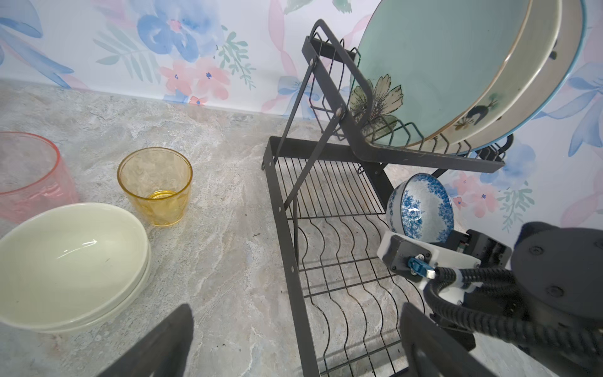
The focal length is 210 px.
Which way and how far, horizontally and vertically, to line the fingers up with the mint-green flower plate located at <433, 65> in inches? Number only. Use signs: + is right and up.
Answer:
+6.1, +4.0
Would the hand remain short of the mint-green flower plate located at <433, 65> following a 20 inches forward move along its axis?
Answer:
No
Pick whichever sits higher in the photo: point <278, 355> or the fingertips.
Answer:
The fingertips
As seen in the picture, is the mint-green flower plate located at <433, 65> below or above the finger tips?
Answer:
Above
